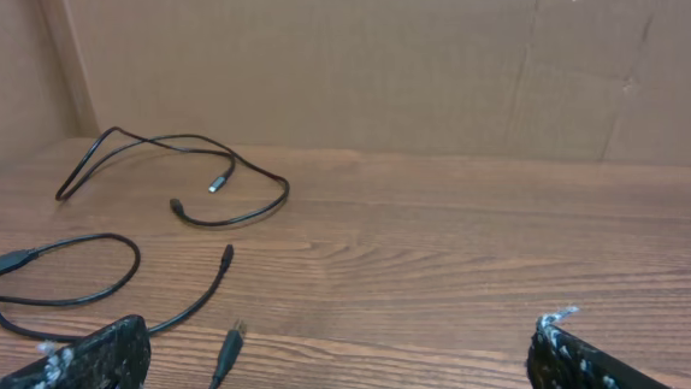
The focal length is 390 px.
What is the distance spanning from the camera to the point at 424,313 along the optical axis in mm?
321

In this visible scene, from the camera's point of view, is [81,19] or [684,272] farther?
[81,19]

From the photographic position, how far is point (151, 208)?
0.464 metres

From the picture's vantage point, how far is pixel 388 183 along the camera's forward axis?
522 millimetres

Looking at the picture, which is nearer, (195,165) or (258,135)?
(195,165)

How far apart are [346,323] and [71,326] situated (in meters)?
0.219

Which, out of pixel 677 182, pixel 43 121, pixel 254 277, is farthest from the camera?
pixel 43 121

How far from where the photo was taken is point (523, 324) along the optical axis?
1.019ft

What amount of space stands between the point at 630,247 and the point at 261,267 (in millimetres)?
376

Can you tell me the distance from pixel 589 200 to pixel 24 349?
589 mm

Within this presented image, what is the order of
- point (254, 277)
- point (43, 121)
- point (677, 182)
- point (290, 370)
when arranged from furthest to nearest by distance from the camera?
point (43, 121) > point (677, 182) > point (254, 277) > point (290, 370)

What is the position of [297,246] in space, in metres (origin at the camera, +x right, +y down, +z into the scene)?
(-0.049, 0.053, 0.401)

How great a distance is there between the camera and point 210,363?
280 mm

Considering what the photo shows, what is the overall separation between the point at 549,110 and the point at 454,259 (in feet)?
1.059

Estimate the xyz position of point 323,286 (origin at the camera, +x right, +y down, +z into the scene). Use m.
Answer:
(-0.020, 0.082, 0.349)

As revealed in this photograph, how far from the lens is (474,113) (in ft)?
1.905

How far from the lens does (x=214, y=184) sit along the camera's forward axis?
0.506m

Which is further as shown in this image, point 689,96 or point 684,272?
point 689,96

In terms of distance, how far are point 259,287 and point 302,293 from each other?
41 millimetres

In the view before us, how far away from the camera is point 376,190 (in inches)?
19.88

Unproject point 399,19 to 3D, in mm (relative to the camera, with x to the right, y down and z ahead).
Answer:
(73, -237, 533)

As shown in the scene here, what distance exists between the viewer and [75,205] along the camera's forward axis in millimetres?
469

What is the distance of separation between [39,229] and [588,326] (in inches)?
21.62
